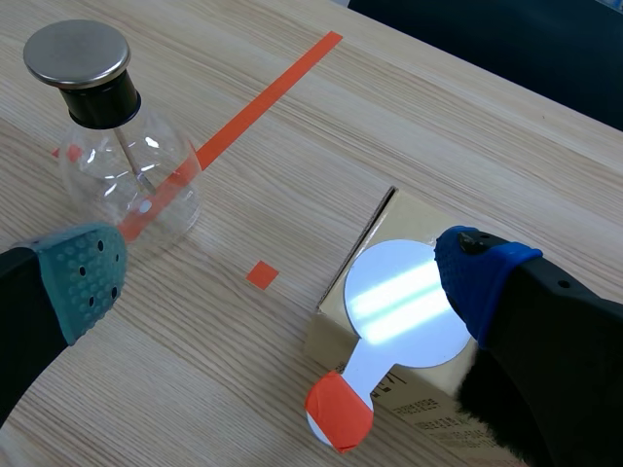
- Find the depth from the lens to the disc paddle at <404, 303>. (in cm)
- 19.5 centimetres.
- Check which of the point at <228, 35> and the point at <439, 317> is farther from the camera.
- The point at <228, 35>.
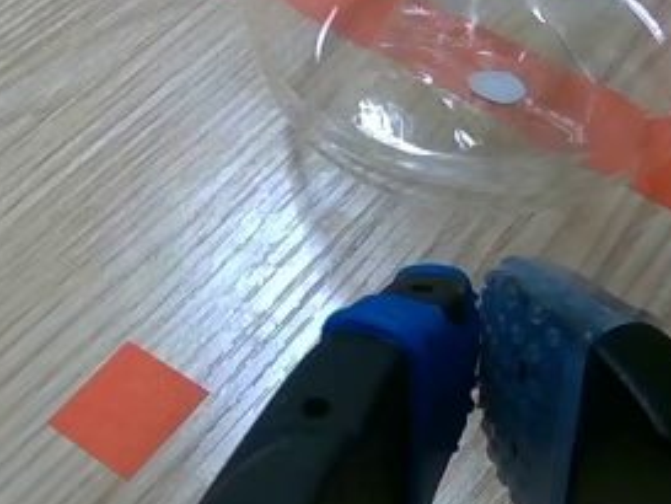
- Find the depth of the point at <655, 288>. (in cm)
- 16.8 centimetres.
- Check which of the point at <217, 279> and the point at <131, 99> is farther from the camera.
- The point at <131, 99>.
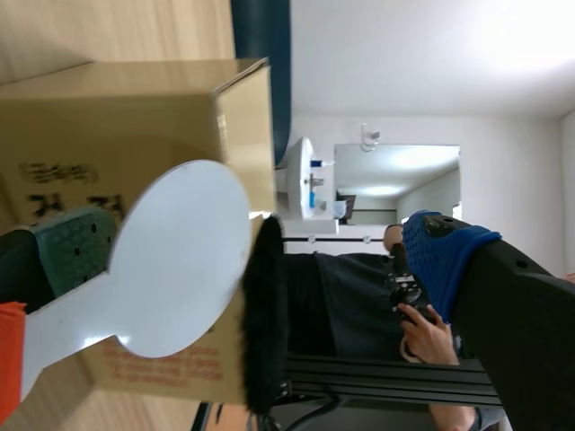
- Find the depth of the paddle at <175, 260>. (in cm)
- 11.1 centimetres.
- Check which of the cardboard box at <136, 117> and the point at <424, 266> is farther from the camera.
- The cardboard box at <136, 117>.
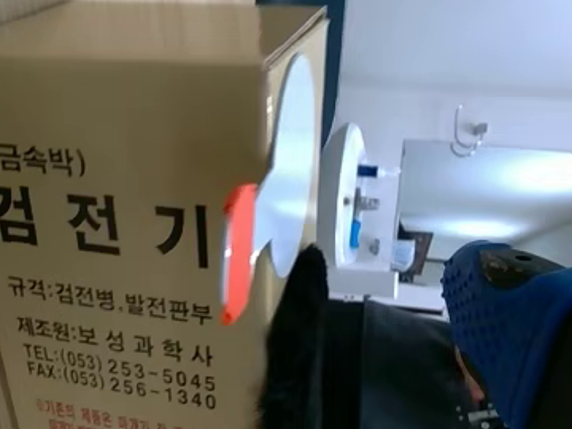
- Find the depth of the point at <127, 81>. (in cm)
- 16.5 centimetres.
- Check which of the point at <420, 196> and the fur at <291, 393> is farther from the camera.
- The point at <420, 196>.
